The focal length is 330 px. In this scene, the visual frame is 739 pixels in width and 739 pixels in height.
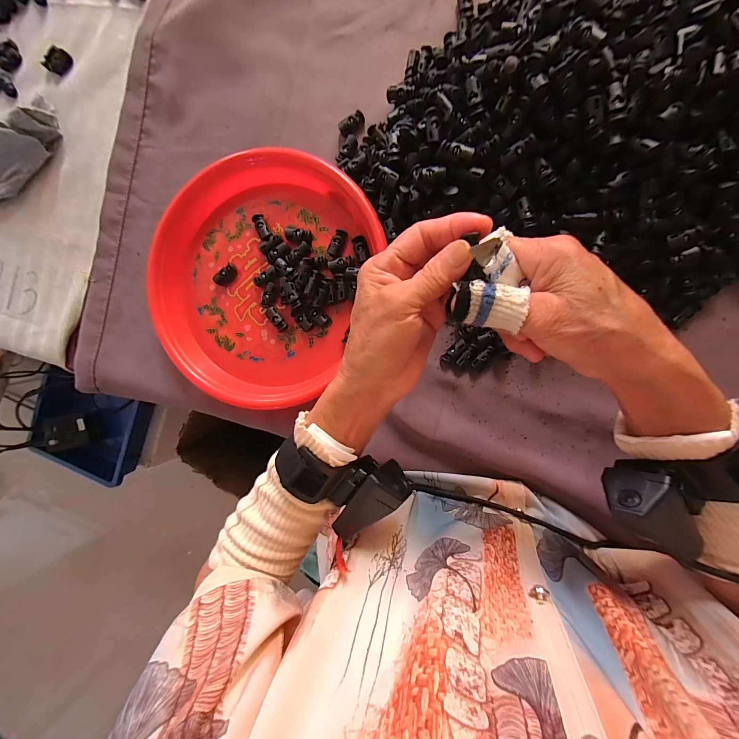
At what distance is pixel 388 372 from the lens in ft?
0.68

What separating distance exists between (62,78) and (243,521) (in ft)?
1.82

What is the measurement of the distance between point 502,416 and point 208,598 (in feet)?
0.94

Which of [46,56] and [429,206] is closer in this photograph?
[429,206]

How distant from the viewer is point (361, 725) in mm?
165

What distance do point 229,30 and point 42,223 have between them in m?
0.32

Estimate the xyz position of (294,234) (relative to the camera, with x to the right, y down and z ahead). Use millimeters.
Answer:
(-78, -141, 350)

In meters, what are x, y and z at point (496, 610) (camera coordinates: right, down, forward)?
(0.084, 0.159, 0.221)

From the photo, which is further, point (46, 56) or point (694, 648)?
point (46, 56)

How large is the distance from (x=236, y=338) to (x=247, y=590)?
244 mm

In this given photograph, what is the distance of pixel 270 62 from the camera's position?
354mm

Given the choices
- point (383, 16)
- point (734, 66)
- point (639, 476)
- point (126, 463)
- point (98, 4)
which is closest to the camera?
point (639, 476)

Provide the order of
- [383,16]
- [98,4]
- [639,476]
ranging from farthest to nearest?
[98,4]
[383,16]
[639,476]

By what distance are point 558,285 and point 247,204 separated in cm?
32.6

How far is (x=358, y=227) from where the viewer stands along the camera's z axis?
34.0cm

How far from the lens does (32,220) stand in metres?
0.42

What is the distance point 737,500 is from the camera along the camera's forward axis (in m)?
0.19

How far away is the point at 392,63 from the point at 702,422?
40.6 cm

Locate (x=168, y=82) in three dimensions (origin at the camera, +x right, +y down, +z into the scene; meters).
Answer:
(-0.223, -0.318, 0.371)

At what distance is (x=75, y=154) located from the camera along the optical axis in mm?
407

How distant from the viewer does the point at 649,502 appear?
0.601ft

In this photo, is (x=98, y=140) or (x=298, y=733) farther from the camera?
(x=98, y=140)

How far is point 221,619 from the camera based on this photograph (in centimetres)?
22.0
